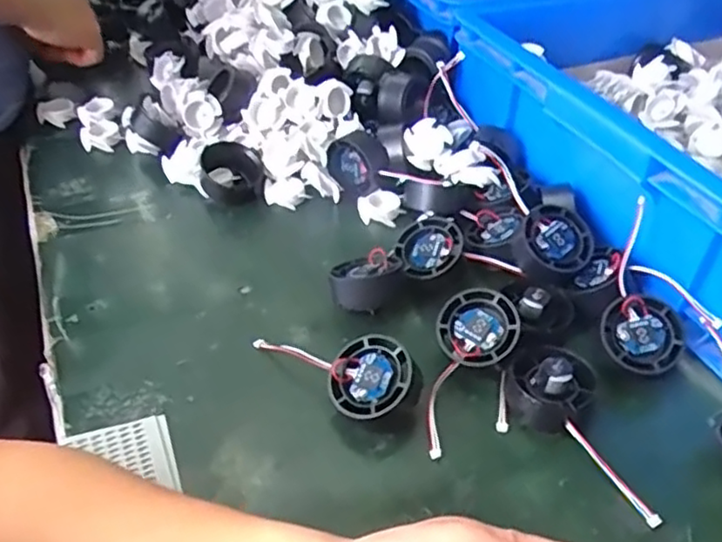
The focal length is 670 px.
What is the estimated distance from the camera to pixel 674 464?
40.5cm

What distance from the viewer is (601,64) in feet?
2.331

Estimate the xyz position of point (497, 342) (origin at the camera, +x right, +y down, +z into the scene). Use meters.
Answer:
(0.089, 0.046, 0.438)

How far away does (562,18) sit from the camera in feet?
2.225

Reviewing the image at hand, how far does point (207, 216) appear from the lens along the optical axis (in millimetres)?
578

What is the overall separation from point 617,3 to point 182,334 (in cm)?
55.2

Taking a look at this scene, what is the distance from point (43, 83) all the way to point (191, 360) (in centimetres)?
47.0

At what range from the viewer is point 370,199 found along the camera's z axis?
576mm

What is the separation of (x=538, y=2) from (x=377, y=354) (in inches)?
16.52

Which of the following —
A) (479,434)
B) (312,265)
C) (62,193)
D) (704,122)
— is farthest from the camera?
(704,122)

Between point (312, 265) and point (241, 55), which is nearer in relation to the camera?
point (312, 265)

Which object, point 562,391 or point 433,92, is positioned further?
point 433,92

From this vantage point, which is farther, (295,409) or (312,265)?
(312,265)

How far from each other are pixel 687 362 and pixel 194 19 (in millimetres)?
603

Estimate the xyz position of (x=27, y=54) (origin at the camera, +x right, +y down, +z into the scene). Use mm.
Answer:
(-337, -218, 681)

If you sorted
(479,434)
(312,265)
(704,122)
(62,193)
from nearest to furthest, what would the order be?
(479,434)
(312,265)
(62,193)
(704,122)

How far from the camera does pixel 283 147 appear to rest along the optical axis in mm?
593

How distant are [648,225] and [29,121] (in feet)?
1.894

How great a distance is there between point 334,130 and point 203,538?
1.367 feet

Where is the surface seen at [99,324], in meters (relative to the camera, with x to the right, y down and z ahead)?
(-0.186, 0.038, 0.481)

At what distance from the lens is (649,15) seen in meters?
0.725

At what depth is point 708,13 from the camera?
749 millimetres

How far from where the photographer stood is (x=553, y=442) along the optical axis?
41.2 centimetres
